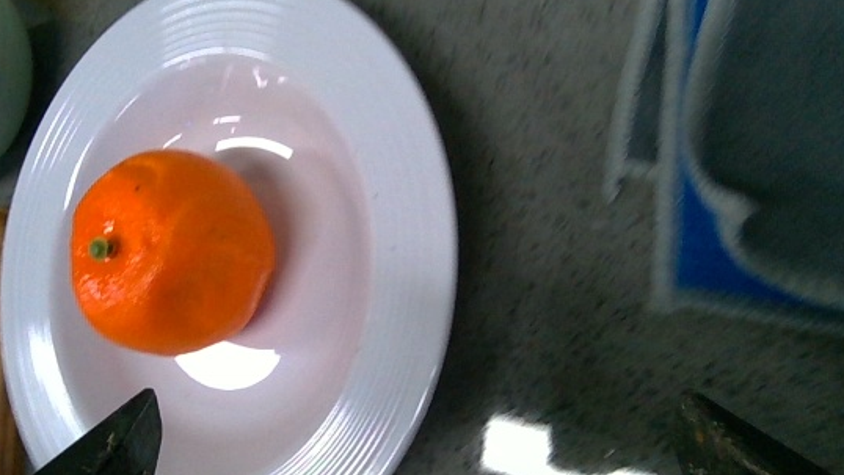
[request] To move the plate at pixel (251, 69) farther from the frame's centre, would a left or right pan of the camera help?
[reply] right
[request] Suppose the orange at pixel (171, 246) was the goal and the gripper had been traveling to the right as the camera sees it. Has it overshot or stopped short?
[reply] overshot
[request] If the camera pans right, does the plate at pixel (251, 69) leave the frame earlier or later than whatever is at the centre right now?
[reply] earlier
